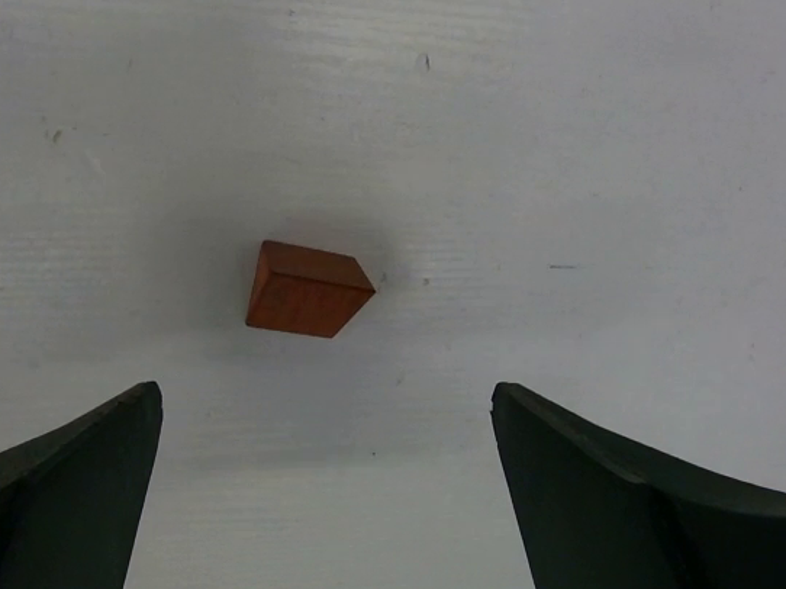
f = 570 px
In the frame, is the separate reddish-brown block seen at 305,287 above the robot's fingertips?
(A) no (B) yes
B
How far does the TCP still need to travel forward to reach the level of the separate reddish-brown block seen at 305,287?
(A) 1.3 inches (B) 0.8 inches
B
